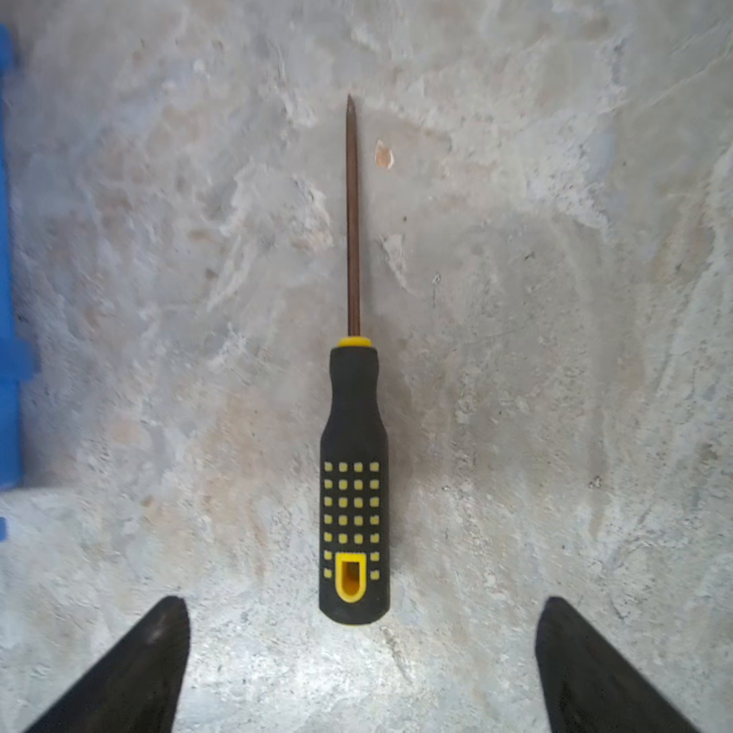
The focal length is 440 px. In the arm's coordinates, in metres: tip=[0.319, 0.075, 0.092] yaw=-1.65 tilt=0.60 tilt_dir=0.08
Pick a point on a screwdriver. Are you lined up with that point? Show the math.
Screwdriver: pixel (354, 480)
Spot straight below the gripper: (381, 538)
Gap right in the picture: about -0.009 m
Gap up in the picture: about 0.017 m
Picture right, in the arm's axes = (cos(yaw), sin(yaw)) = (cos(-1.65), sin(-1.65)) = (-0.079, -0.997)
Picture up, in the arm's axes = (-sin(yaw), cos(yaw)) = (0.997, -0.079)
Move = gap right * picture right + gap up * picture up = -0.009 * (-0.079, -0.997) + 0.017 * (0.997, -0.079) = (0.018, 0.008) m
Target = tip + move = (0.319, 0.075) + (0.018, 0.008) = (0.337, 0.083) m
Distance to move = sqrt(0.018^2 + 0.008^2) = 0.01970 m
Lined up (within 0.02 m)? 0.01970 < 0.02, so yes
